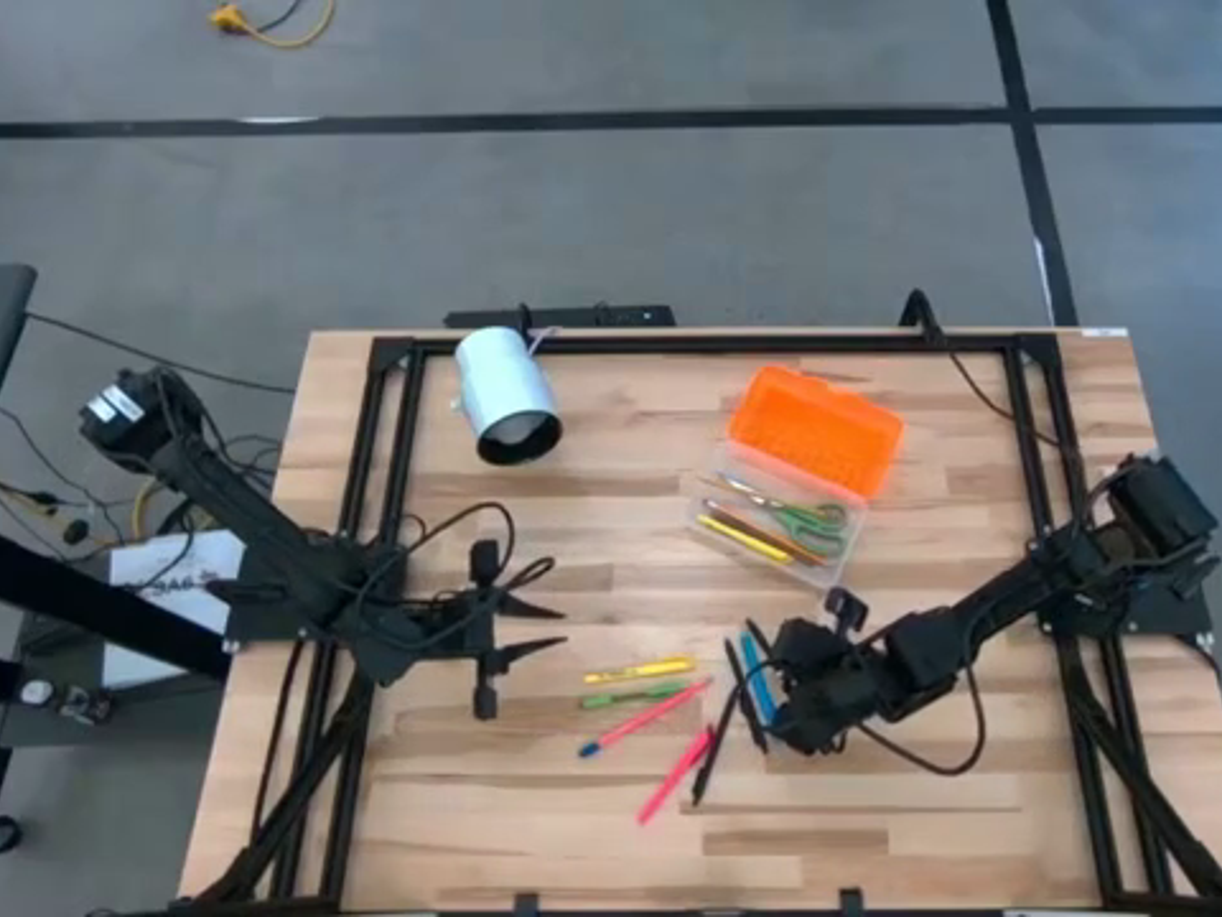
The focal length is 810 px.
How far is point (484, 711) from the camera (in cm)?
81.2
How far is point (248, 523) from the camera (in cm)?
75.8
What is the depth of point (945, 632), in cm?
74.9
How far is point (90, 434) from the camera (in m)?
0.74
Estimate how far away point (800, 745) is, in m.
0.88
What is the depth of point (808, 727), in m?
0.80
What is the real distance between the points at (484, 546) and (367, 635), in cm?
15.7
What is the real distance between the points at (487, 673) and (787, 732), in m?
0.32
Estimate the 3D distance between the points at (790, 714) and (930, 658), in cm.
19.4
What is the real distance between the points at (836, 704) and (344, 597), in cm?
48.8
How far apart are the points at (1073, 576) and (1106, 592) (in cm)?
26.0
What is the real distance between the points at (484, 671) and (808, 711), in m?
0.33
